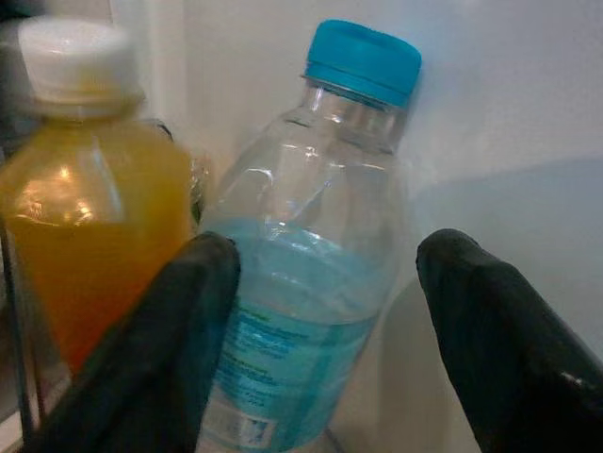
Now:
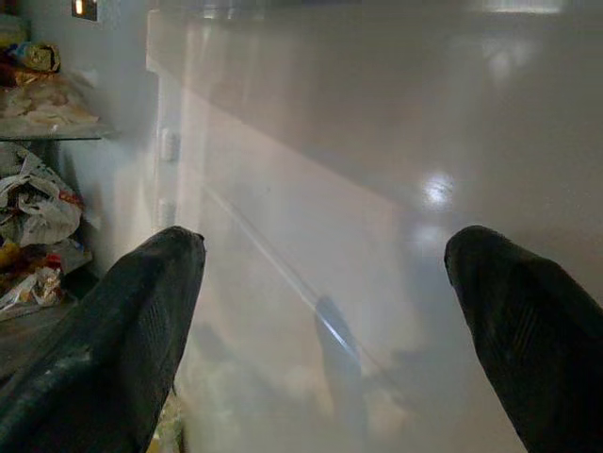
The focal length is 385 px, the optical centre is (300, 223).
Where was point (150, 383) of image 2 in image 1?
on the gripper
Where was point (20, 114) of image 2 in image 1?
out of view
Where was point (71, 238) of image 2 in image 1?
out of view
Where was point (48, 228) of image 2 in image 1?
out of view
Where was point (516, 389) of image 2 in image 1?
on the gripper
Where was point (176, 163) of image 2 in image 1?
out of view
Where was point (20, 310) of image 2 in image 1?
out of view
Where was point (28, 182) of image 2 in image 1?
out of view
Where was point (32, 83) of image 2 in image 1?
out of view
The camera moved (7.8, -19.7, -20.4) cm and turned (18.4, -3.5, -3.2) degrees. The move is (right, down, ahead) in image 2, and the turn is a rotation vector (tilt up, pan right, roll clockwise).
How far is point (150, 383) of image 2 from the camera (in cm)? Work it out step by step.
In image 1: it moves with the camera, so can't triangulate
Depth by eye ≈ 6.8 cm
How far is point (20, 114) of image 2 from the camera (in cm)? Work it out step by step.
In image 1: out of view, so can't triangulate
Depth by eye ≈ 46.8 cm
